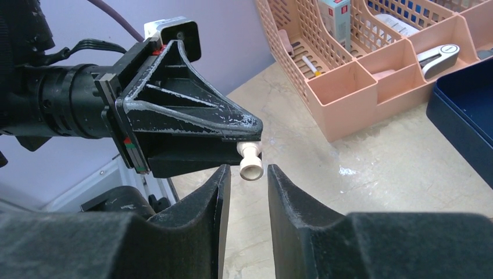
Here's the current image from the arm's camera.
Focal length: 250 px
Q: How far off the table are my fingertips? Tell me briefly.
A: The tips are 235 mm up.
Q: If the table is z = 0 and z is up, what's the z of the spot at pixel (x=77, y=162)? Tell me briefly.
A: Its height is 46 mm.
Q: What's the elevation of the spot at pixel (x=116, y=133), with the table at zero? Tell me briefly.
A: Its height is 267 mm.
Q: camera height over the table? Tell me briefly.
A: It's 355 mm up.
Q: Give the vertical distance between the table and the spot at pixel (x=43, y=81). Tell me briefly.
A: Its height is 296 mm.
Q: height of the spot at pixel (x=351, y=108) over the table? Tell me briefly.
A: It's 61 mm up.
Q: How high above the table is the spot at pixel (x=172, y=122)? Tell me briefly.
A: Its height is 265 mm.
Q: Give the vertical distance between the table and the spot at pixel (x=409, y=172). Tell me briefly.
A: Its height is 0 mm.
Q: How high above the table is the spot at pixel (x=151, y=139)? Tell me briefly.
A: Its height is 251 mm.
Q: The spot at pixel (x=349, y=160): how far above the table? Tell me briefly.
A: Its height is 0 mm.
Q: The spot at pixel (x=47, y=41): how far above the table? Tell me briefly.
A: Its height is 312 mm.
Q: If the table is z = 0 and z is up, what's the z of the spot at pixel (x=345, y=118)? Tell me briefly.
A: It's 44 mm up.
